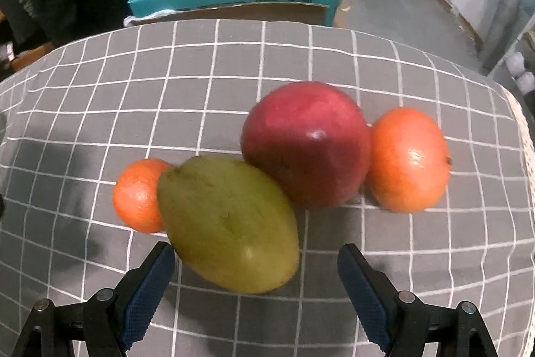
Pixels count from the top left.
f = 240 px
(1) In this photo, which edge of the larger orange near 407,159 faces toward the green mango: right or left?
Solution: left
(2) Reading across the image the way English is read, which one comes later, the larger orange near 407,159 or the green mango?
Solution: the larger orange
(3) In a pixel editor, which arrow, left or right, would you hold to drag a marker placed on the small orange near 138,196 over to the red apple?
Solution: right
(4) If you slide a card upward over the picture from the bottom, which of the larger orange near 407,159 or the green mango disappears later?
Solution: the larger orange
(5) Compared with panning left, does panning the camera right carry more or less chance of the small orange near 138,196 blocking the middle of the view?
Solution: less
